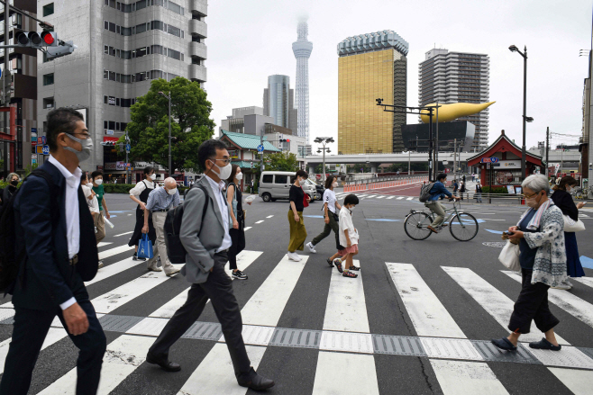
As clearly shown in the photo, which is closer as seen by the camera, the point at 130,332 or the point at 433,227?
the point at 130,332

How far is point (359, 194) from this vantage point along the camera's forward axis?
42.3m

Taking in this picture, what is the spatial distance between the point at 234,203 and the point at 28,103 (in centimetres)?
6482

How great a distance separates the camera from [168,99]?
39.0 meters

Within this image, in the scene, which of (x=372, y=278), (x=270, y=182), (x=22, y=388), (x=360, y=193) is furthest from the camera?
(x=360, y=193)

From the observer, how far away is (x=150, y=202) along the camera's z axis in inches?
269

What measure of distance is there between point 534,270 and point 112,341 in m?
4.04

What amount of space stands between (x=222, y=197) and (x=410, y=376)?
215 centimetres

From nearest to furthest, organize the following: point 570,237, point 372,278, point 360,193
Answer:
point 570,237 → point 372,278 → point 360,193

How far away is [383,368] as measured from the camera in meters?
3.42

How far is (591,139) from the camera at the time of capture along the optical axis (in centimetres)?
3544

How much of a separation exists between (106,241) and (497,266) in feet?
30.0

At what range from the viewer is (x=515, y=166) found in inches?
1475

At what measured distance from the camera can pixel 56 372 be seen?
3256 millimetres

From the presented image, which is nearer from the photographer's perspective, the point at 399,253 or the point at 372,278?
the point at 372,278

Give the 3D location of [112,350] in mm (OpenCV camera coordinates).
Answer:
(-1699, 1412, 3699)

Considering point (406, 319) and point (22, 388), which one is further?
point (406, 319)

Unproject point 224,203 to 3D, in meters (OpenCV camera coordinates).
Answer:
(-0.61, 0.05, 3.42)

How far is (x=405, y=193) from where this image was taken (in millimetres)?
47500

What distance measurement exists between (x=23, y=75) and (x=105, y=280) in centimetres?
6501

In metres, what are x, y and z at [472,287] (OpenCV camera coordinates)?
(2.69, 1.38, 6.14)

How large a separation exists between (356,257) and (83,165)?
2093 inches

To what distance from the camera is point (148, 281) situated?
6316 millimetres
